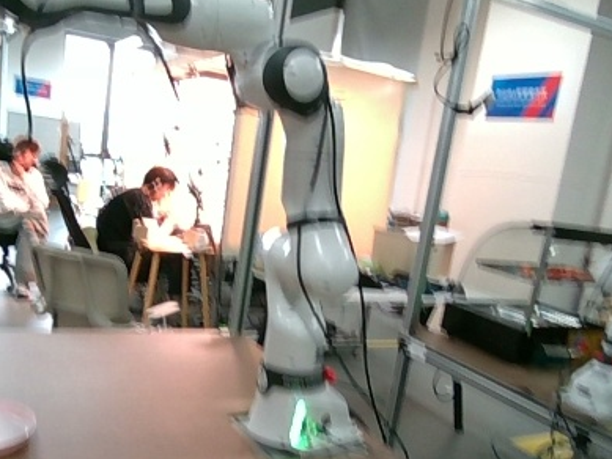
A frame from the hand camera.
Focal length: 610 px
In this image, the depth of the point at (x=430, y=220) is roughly 2.3m.
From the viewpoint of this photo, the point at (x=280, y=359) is 1.1m away.
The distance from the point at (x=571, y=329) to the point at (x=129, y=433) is 1.6m.
